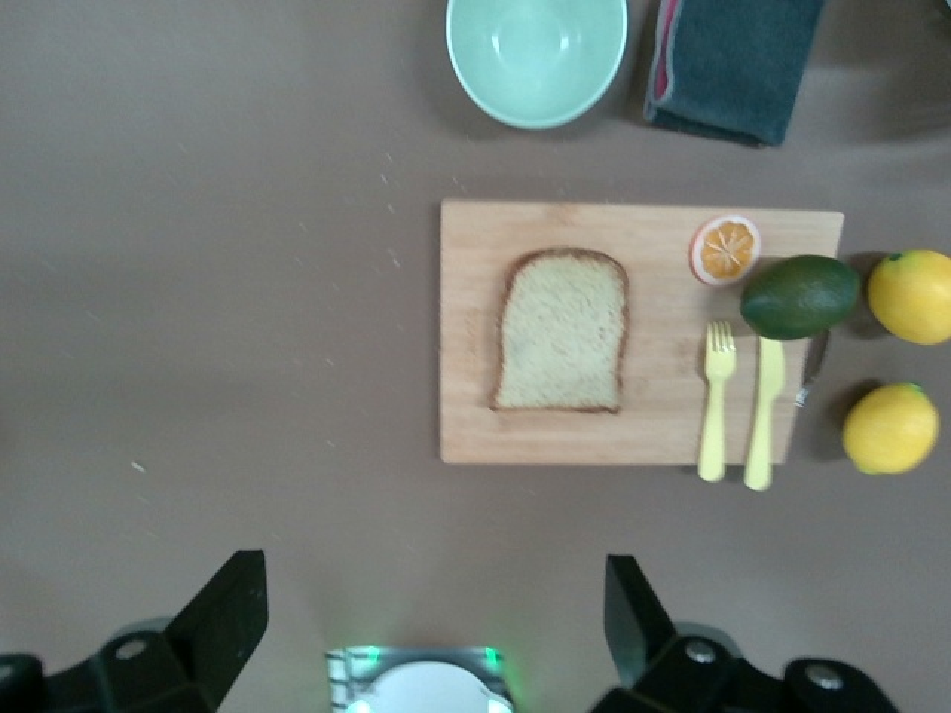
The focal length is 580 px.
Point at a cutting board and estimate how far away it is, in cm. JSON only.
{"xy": [483, 236], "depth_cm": 46.5}
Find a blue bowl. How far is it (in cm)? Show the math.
Location: (532, 60)
Edges: (453, 64), (618, 64)
Apparent span = 618 - 453 = 165 px
Real span ≈ 11.1 cm
Depth = focal length × real span / apparent span = 580 × 11.1 / 165 = 39.0 cm
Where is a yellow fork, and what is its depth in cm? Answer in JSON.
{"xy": [721, 349], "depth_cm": 49.5}
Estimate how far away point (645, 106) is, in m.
0.437
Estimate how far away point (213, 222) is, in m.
0.470
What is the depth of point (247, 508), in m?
0.570
